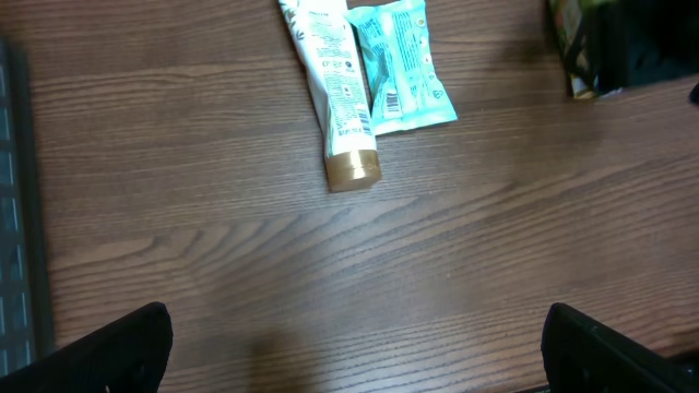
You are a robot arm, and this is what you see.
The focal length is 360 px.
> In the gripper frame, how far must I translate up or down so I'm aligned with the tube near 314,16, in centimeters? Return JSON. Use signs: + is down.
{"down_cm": -7.9}
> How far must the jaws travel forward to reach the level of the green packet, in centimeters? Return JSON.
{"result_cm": 27.5}
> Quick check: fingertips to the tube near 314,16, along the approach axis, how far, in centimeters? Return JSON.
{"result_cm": 30.3}
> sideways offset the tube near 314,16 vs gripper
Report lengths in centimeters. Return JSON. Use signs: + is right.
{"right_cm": -3.5}
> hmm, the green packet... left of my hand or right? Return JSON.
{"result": "right"}
